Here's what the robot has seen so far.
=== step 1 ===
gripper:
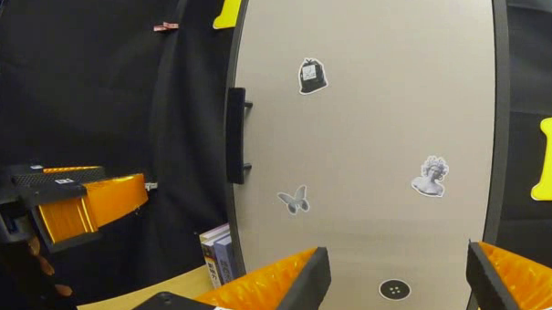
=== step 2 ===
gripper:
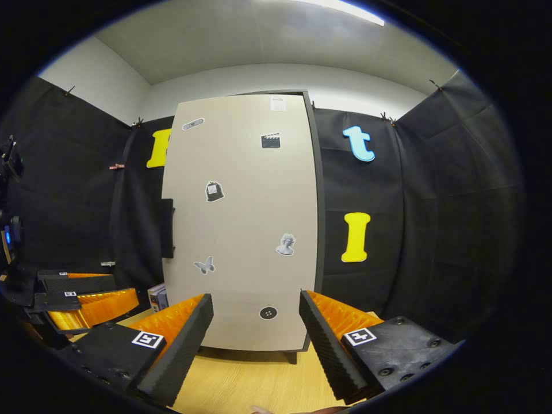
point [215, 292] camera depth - 0.347 m.
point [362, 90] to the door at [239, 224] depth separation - 0.781 m.
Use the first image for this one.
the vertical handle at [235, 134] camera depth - 0.385 m.
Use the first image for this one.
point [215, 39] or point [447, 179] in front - Point [447, 179].
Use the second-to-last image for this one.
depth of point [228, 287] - 0.115 m.
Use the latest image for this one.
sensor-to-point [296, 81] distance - 1.172 m.
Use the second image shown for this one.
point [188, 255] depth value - 0.357 m.
